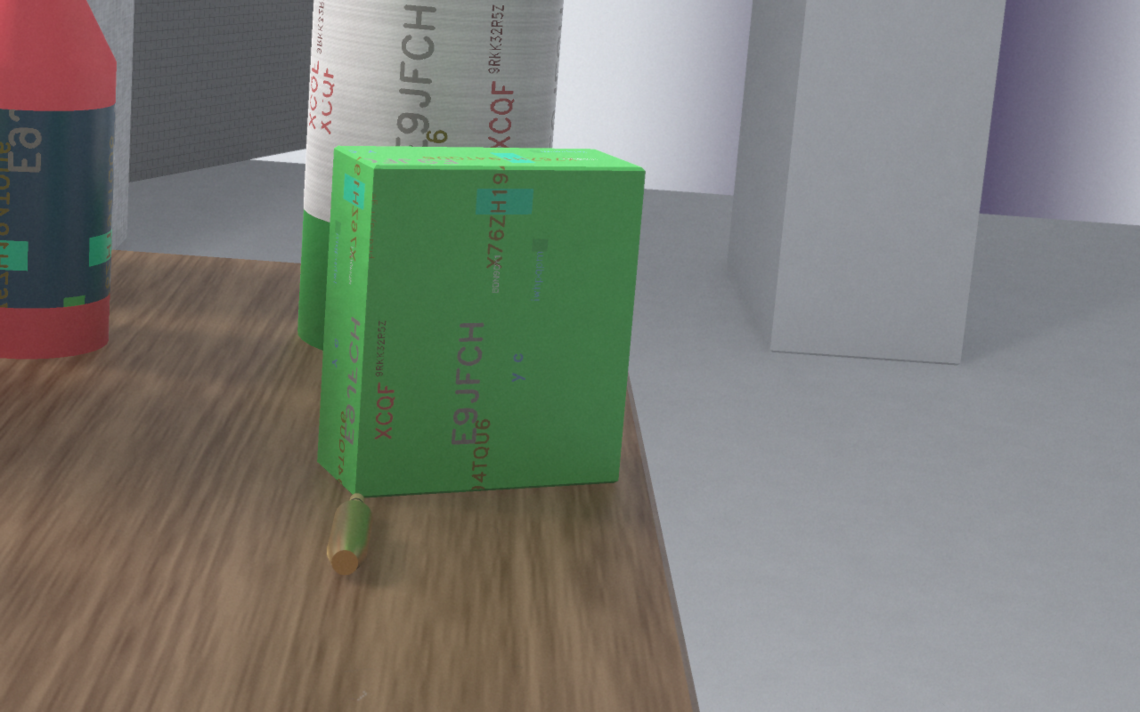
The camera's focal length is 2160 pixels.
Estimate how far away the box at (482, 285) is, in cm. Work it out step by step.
Actual size ≈ 8.5 cm
Endpoints: (471, 491), (490, 148)
Apparent size = √((490 − 471)² + (491 − 148)²) = 344 px
Depth = focal length × actual size ÷ apparent size = 2160 × 8.5 ÷ 344 = 53.4 cm
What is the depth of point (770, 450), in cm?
291.7
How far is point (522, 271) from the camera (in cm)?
52.4
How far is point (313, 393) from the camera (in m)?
0.612
